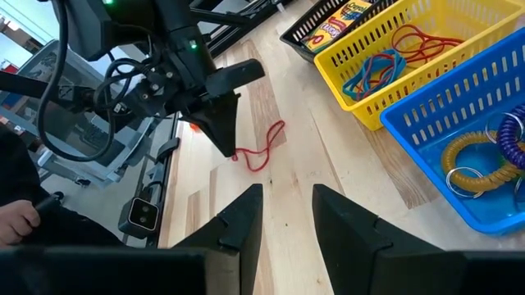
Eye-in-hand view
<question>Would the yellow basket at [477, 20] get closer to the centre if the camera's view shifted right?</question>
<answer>yes</answer>
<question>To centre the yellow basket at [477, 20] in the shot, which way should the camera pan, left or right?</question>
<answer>right</answer>
